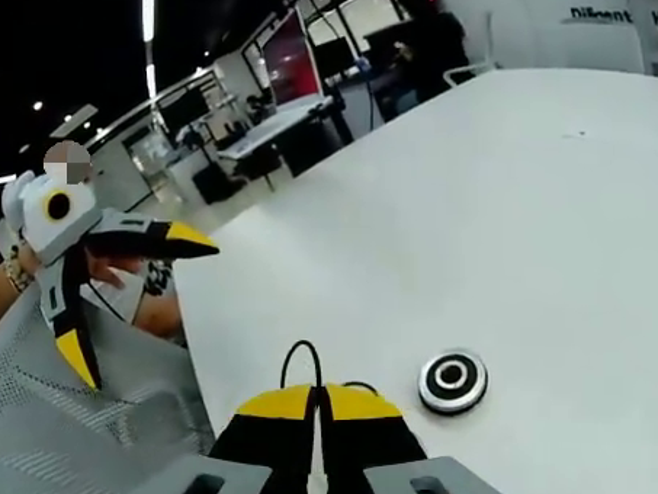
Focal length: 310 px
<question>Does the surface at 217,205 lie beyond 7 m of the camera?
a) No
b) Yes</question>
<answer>a</answer>
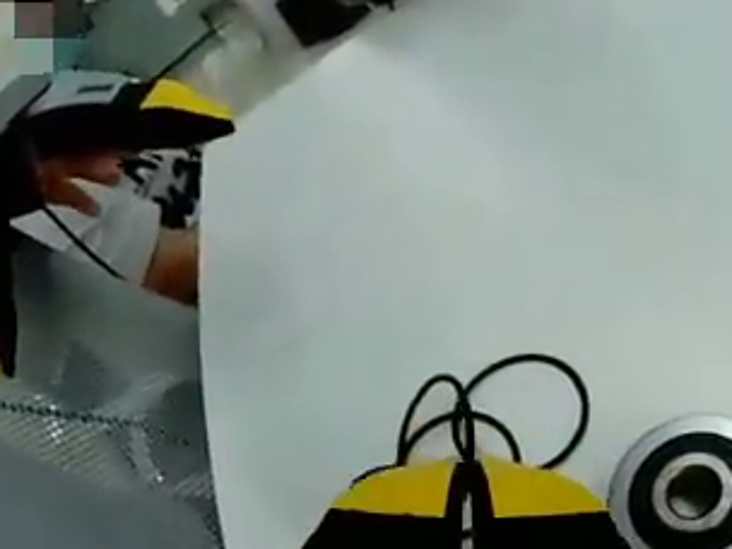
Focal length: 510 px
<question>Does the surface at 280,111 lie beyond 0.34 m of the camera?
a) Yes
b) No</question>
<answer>a</answer>
